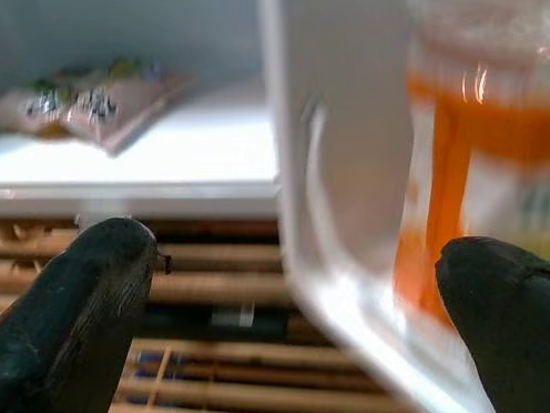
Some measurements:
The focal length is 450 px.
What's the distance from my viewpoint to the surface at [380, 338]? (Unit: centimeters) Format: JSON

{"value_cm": 17.3}

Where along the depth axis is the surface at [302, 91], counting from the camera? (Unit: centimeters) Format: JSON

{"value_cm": 15.4}

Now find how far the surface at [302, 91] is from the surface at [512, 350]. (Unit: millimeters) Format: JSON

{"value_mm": 105}

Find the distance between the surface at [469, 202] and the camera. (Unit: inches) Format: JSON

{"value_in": 5.1}

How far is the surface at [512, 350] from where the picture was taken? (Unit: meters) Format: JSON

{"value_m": 0.076}

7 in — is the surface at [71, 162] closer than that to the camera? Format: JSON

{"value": false}

